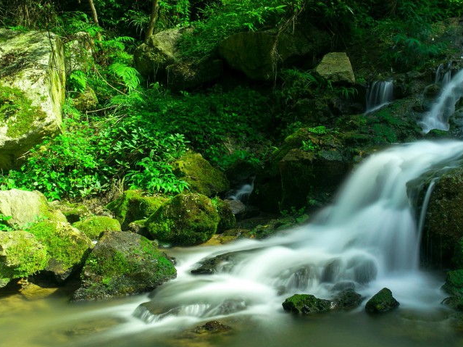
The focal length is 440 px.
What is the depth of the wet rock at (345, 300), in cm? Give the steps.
Edges: (333, 307), (364, 297)
Real size ~ 32.5 cm
Apparent size = sqrt((364 - 333)**2 + (307 - 297)**2) = 33 px
Depth = focal length * real size / apparent size = 440 * 32.5 / 33 = 433.3 cm
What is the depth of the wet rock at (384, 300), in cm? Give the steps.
Edges: (365, 310), (392, 293)
Real size ~ 31.3 cm
Apparent size = sqrt((392 - 365)**2 + (310 - 293)**2) = 32 px
Depth = focal length * real size / apparent size = 440 * 31.3 / 32 = 430.4 cm
